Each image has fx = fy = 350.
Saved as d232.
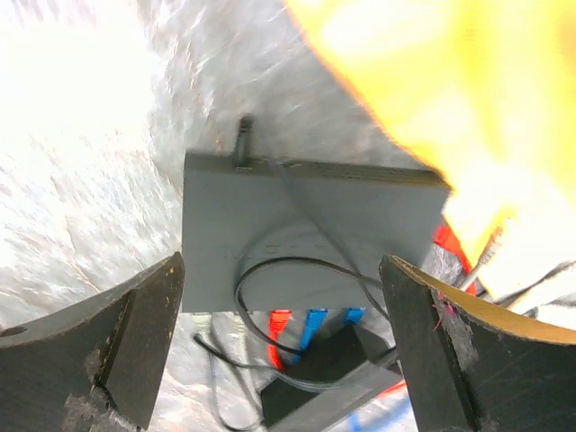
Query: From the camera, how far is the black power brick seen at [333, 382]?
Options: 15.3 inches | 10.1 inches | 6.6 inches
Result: 10.1 inches
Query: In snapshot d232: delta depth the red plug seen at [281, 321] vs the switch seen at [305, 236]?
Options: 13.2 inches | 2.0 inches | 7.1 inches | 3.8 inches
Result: 2.0 inches
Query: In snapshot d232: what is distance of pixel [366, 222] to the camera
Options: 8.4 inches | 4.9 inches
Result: 8.4 inches
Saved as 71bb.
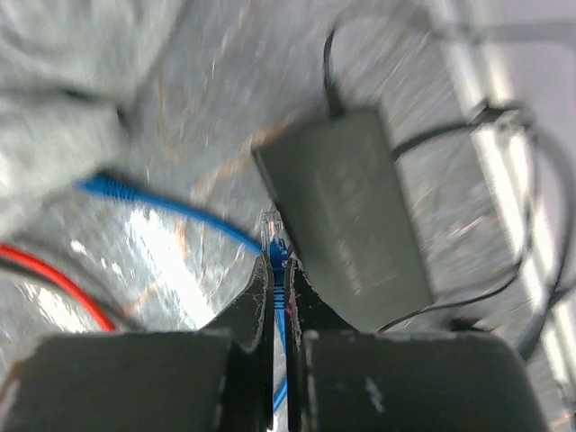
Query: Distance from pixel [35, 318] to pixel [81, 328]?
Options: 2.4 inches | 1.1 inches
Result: 1.1 inches
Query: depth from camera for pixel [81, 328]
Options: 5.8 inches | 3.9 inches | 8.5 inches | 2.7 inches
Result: 8.5 inches
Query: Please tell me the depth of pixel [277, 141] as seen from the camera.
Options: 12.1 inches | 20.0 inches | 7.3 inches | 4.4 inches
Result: 7.3 inches
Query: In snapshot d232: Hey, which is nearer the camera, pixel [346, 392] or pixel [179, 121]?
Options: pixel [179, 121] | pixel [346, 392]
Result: pixel [179, 121]
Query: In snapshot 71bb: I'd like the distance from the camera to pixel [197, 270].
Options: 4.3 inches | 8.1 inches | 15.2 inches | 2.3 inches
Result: 8.1 inches
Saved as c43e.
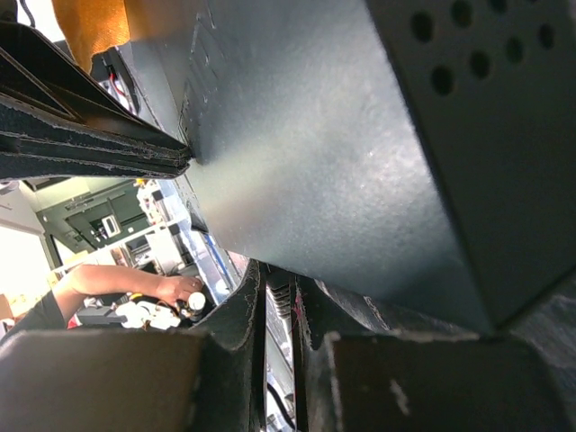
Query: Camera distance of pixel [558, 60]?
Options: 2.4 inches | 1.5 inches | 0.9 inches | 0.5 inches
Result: 1.5 inches
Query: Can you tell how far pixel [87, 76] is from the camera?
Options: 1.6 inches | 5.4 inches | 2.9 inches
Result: 5.4 inches
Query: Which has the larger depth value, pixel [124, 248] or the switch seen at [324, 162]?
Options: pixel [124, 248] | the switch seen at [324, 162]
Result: pixel [124, 248]
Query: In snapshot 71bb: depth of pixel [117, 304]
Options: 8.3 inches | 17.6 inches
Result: 8.3 inches
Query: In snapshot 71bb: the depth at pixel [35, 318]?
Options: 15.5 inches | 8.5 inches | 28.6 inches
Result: 8.5 inches
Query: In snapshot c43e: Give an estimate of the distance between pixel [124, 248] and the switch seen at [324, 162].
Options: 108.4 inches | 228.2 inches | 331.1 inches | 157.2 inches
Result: 157.2 inches
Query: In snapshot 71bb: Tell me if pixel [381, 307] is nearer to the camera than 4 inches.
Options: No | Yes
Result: No
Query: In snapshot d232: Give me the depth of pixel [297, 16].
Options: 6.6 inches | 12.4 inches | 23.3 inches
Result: 6.6 inches
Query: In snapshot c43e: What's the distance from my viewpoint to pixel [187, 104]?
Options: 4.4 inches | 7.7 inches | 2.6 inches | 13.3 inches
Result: 4.4 inches
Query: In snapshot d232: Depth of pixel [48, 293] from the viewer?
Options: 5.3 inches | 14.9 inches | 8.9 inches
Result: 8.9 inches
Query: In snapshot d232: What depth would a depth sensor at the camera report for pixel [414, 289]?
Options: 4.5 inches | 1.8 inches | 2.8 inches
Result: 4.5 inches
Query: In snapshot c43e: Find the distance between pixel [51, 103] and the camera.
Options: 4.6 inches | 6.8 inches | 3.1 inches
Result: 4.6 inches
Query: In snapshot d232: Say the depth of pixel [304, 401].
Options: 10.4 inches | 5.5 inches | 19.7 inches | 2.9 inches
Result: 10.4 inches
